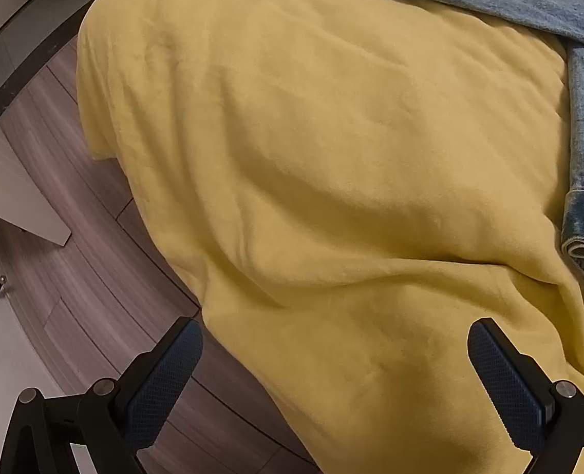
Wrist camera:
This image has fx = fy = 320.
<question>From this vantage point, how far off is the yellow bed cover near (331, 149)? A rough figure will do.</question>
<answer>Estimated at 18 centimetres.</answer>
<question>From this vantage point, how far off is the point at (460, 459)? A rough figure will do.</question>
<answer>Estimated at 11 centimetres.</answer>
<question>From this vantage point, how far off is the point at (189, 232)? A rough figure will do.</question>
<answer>Estimated at 26 centimetres.</answer>
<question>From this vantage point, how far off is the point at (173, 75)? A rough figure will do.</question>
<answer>Estimated at 22 centimetres.</answer>
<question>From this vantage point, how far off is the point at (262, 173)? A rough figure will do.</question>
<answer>Estimated at 20 centimetres.</answer>
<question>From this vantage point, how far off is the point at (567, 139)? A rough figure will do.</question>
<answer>Estimated at 16 centimetres.</answer>
